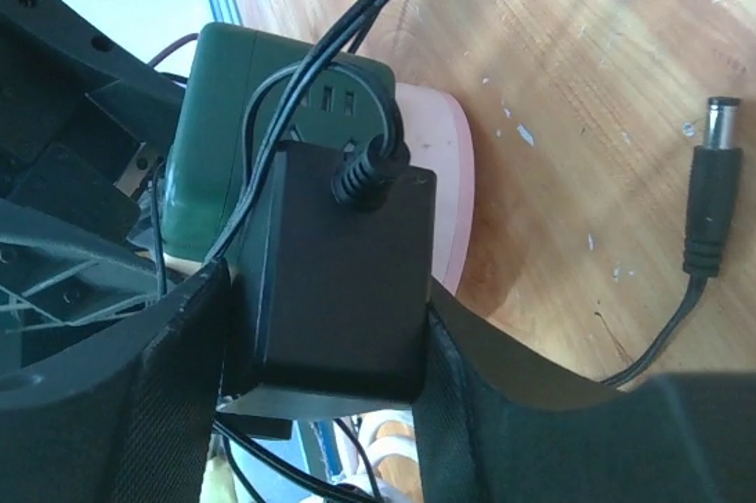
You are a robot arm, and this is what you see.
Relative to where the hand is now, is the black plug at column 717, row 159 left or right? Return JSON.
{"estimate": "right"}
